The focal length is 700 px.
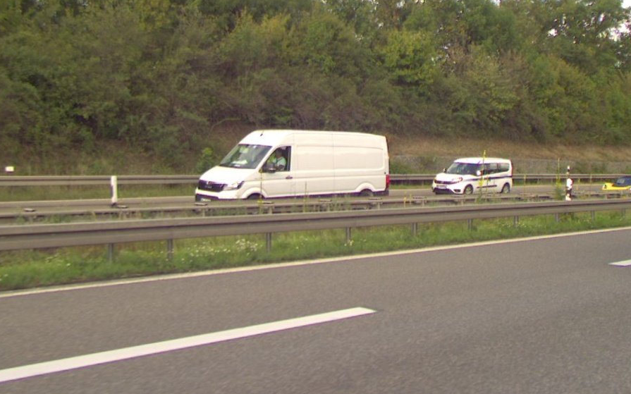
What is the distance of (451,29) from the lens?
55.1 meters

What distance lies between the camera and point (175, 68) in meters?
32.4

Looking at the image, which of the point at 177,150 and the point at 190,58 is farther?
the point at 190,58

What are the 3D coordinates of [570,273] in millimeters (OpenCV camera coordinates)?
(3612, 1045, 10149)

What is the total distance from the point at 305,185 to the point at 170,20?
21.9m

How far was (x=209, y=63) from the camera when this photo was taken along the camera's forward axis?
33.5 meters

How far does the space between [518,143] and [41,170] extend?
36530mm

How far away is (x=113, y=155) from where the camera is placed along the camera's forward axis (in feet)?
91.9

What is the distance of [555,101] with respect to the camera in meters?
57.6

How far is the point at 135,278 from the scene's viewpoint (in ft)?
30.5

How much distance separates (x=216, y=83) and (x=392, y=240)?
22.0m

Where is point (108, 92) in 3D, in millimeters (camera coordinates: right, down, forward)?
(-8502, -4117, 28254)

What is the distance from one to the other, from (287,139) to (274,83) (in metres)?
15.9

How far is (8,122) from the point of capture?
2544 cm

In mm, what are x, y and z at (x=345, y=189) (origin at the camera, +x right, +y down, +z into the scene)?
(898, -241, 21757)

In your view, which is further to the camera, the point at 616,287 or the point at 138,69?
the point at 138,69

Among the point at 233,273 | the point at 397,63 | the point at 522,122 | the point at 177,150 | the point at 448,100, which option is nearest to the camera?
the point at 233,273

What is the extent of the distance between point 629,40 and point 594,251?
230ft

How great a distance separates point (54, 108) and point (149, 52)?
6752 mm

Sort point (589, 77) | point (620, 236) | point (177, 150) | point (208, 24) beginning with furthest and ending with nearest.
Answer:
1. point (589, 77)
2. point (208, 24)
3. point (177, 150)
4. point (620, 236)

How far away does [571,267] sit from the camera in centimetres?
1083

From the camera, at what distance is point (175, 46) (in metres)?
32.3

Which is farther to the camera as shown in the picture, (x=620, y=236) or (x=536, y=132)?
(x=536, y=132)
